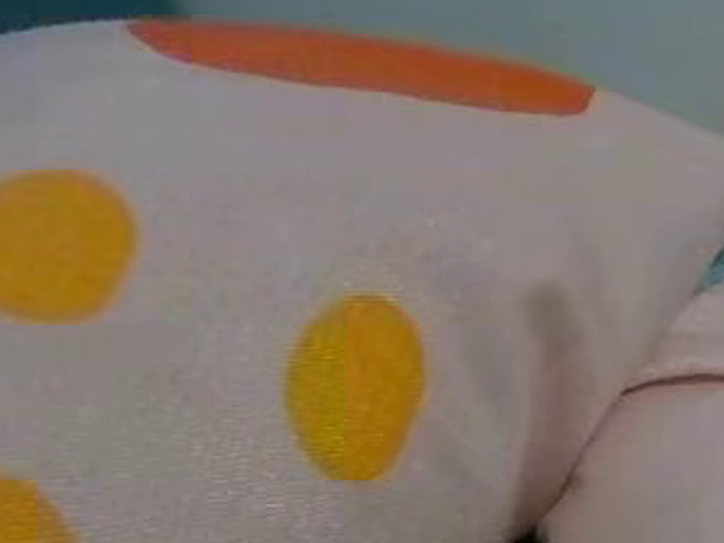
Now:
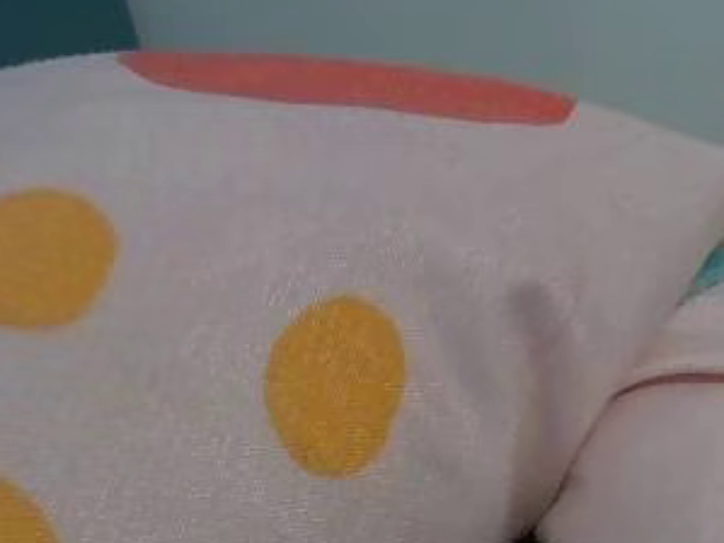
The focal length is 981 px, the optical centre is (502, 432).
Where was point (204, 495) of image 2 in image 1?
moved
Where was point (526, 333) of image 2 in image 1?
moved
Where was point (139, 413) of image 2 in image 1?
moved
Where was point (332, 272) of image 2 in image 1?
moved
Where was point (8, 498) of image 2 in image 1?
moved
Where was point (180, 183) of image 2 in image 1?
moved
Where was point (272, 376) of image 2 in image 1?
moved
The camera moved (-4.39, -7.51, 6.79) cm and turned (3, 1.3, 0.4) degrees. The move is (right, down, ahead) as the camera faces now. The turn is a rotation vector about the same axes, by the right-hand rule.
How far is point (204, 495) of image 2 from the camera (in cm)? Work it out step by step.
Same point in image 1: it moved, so can't triangulate
Depth ≈ 6.3 cm
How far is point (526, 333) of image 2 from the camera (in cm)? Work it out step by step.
Same point in image 1: it moved, so can't triangulate
Depth ≈ 8.4 cm
